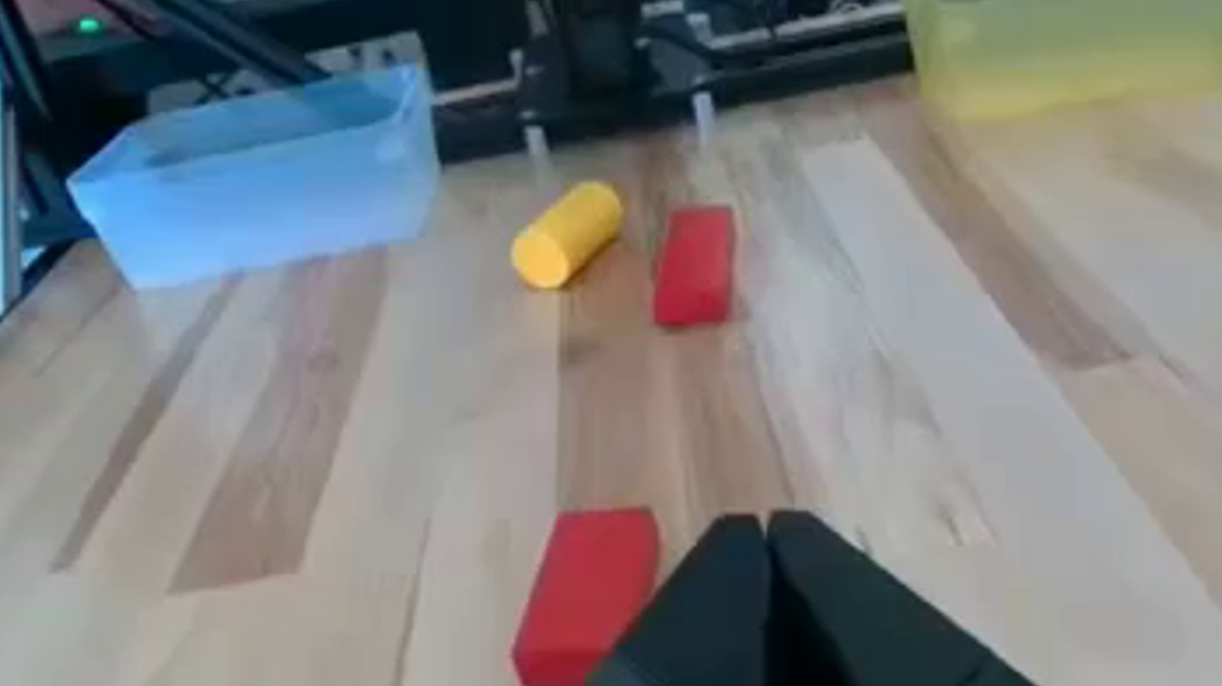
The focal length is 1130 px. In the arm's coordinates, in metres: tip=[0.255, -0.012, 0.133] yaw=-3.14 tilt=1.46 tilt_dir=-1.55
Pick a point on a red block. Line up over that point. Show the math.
Red block: pixel (589, 589)
Going straight down, the gripper lands: below the image
Offset right in the image ≈ -0.053 m
Offset up in the image ≈ 0.168 m
Image right, in the arm's axes = (cos(yaw), sin(yaw)) = (cos(-3.14), sin(-3.14)) = (-1.000, -0.002)
Image up, in the arm's axes = (-sin(yaw), cos(yaw)) = (0.002, -1.000)
Move = offset right * image right + offset up * image up = -0.053 * (-1.000, -0.002) + 0.168 * (0.002, -1.000) = (0.053, -0.168) m
Target = tip + move = (0.255, -0.012) + (0.053, -0.168) = (0.308, -0.180) m
Length of the move = sqrt(0.053^2 + (-0.168)^2) = 0.176 m
Already lined up (within 0.02 m)? 0.176 >= 0.02, so no
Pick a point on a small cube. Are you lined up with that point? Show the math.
Small cube: pixel (698, 243)
Going straight down, the gripper lands: below the image
Offset right in the image ≈ -0.010 m
Offset up in the image ≈ 0.393 m
Image right, in the arm's axes = (cos(yaw), sin(yaw)) = (cos(-3.14), sin(-3.14)) = (-1.000, -0.002)
Image up, in the arm's axes = (-sin(yaw), cos(yaw)) = (0.002, -1.000)
Move = offset right * image right + offset up * image up = -0.010 * (-1.000, -0.002) + 0.393 * (0.002, -1.000) = (0.011, -0.393) m
Target = tip + move = (0.255, -0.012) + (0.011, -0.393) = (0.266, -0.405) m
Length of the move = sqrt(0.011^2 + (-0.393)^2) = 0.393 m
Lined up (within 0.02 m)? 0.393 >= 0.02, so no
